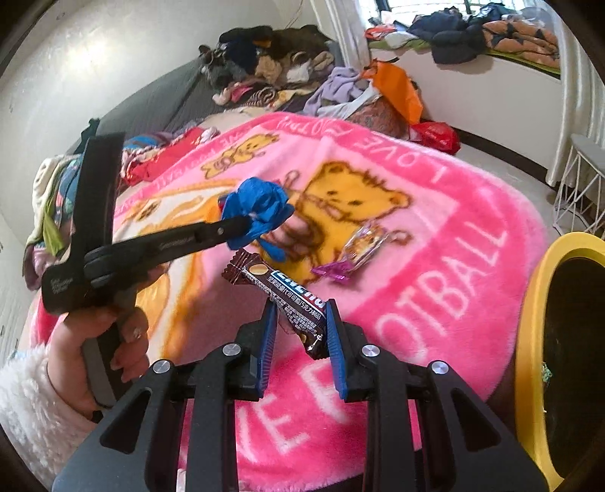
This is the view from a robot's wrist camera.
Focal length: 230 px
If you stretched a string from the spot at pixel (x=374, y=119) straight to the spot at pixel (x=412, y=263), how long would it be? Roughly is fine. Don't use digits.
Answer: one hundred twenty-nine centimetres
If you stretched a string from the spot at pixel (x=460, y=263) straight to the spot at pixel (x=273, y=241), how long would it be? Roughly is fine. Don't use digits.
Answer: twenty centimetres
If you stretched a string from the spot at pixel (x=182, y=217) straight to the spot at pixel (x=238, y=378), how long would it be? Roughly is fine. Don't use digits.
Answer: thirty-nine centimetres
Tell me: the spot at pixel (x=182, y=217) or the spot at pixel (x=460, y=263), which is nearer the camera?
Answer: the spot at pixel (x=460, y=263)
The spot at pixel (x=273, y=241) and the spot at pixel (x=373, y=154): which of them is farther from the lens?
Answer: the spot at pixel (x=373, y=154)
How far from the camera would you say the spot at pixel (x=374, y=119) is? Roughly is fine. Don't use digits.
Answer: one hundred seventeen centimetres
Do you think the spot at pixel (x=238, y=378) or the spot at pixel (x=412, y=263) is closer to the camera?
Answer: the spot at pixel (x=238, y=378)
